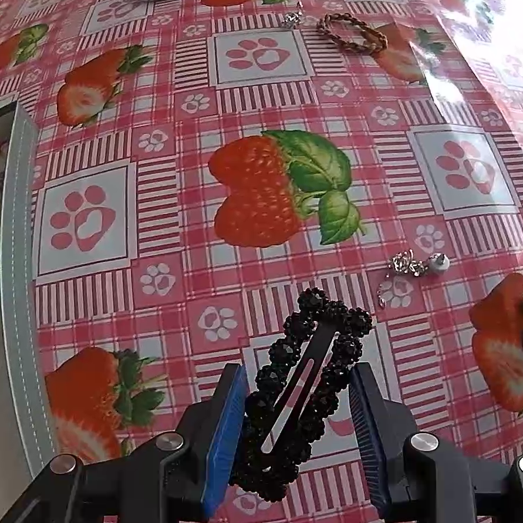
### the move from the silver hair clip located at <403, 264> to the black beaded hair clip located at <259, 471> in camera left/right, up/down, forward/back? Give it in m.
0.073 metres left, 0.075 metres down, 0.084 metres back

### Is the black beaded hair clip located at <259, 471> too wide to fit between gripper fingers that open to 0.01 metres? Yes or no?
Yes

